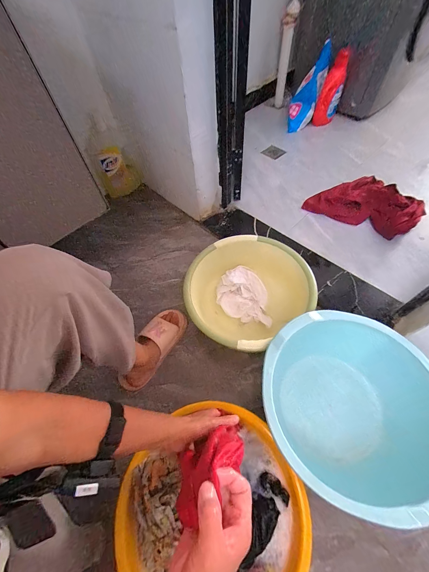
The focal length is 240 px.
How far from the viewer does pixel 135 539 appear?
451mm

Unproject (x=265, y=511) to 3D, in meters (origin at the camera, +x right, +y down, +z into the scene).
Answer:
(0.099, 0.438, 0.465)

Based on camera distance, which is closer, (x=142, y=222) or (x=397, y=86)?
(x=142, y=222)

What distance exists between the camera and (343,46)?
1207 mm

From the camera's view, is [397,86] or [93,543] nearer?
[93,543]

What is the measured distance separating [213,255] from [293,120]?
41.72 inches

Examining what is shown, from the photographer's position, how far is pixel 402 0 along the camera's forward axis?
1069 millimetres

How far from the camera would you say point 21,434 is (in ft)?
0.83

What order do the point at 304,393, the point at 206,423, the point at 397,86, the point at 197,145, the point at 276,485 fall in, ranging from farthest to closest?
the point at 397,86
the point at 197,145
the point at 304,393
the point at 276,485
the point at 206,423

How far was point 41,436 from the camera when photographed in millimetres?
268

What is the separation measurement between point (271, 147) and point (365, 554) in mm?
1507

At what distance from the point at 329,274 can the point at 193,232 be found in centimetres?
54.3

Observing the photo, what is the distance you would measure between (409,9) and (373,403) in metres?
1.69

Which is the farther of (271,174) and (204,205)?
(271,174)

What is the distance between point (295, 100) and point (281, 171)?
412mm

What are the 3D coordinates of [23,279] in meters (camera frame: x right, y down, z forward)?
(-0.298, -0.010, 0.373)

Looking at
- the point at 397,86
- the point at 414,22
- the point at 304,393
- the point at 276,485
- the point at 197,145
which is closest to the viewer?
the point at 276,485

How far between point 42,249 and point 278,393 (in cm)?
68.3

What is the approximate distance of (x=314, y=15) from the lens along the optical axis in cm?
124.2

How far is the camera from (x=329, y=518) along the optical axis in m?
0.54

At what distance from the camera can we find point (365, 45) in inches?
46.65

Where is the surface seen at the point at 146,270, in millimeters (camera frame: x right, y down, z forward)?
(-259, -60, 917)

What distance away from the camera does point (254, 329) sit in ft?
2.52
